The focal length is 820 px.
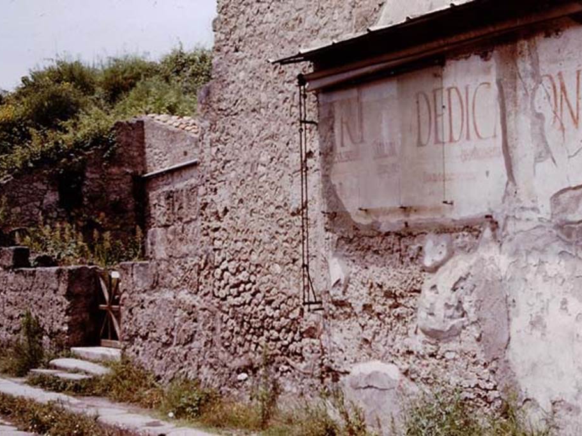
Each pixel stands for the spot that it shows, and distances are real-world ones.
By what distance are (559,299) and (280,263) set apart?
8.13 ft

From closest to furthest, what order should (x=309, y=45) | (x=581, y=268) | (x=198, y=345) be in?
(x=581, y=268)
(x=309, y=45)
(x=198, y=345)

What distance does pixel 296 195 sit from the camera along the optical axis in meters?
6.11

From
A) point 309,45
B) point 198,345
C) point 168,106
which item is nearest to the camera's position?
point 309,45

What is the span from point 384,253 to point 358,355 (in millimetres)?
764

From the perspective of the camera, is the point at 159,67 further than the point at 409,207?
Yes

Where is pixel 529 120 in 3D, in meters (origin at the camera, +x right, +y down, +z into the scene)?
(1.30, -0.53, 4.46)

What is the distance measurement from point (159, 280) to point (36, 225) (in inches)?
286

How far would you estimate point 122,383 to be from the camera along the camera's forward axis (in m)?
7.97

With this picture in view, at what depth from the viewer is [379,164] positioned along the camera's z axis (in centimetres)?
528

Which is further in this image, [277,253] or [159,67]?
[159,67]

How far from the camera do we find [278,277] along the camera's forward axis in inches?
249

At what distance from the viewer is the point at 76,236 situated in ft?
47.1

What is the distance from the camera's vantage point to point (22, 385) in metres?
8.77

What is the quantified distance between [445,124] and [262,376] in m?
2.66

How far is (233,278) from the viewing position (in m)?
6.85

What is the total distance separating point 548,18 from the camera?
4305 mm

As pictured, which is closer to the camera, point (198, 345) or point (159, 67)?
point (198, 345)

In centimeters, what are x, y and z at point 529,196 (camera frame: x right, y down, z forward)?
(130, -12, 447)

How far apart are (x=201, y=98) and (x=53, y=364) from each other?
4.06 m

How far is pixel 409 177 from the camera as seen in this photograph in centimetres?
507

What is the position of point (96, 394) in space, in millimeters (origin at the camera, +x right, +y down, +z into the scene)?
(-1940, 1762, 8090)

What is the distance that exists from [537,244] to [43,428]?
15.4ft
